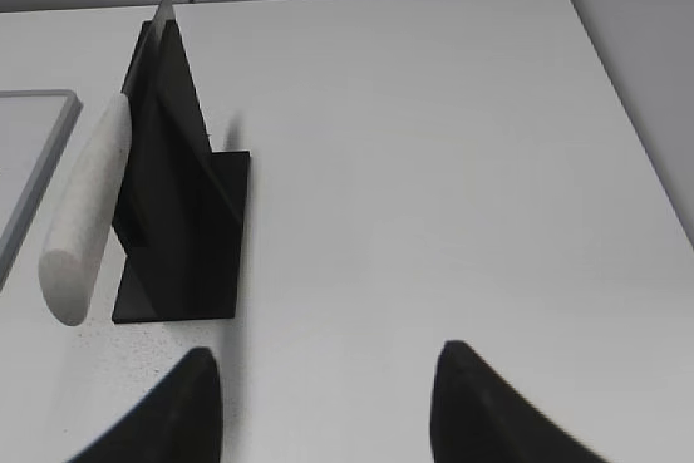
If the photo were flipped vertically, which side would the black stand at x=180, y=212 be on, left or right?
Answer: Left.
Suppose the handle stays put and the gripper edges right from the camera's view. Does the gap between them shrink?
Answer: No.
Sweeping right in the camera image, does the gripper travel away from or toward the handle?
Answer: Away from.
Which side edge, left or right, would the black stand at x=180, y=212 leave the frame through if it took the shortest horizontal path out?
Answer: Left.
